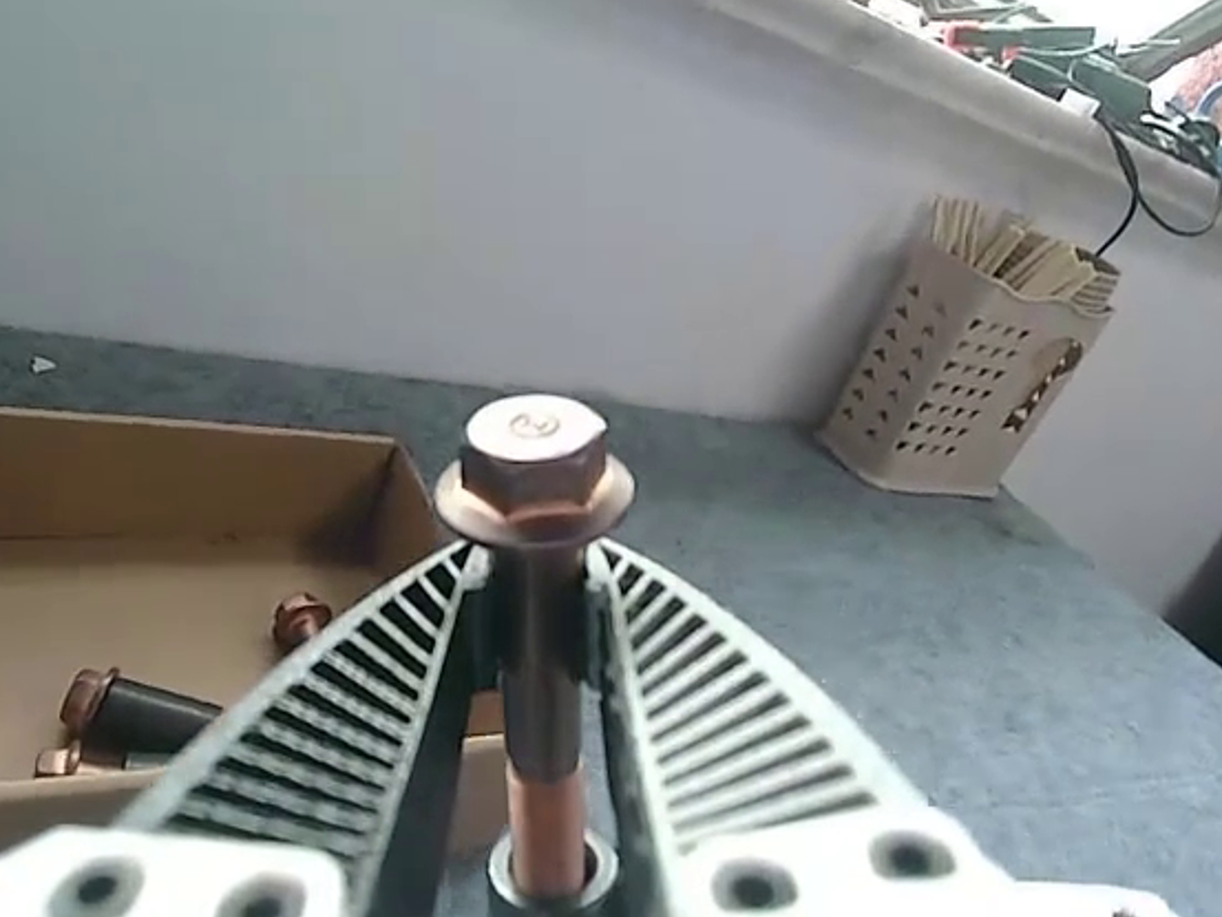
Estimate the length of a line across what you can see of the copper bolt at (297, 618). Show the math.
Physical size ≈ 1.9 cm
Edges: (275, 638), (318, 601)
Size in pixels = √((318 - 275)² + (638 - 601)²) = 57 px
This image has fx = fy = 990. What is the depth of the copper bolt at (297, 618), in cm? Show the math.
Depth = focal length · physical size / size in pixels = 990 · 1.9 / 57 = 33.0 cm
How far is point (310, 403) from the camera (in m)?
0.496
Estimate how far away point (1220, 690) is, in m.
0.596
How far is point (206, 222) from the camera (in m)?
0.462
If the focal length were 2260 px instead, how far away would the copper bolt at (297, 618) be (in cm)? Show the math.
Depth = focal length · physical size / size in pixels = 2260 · 1.9 / 57 = 75.3 cm
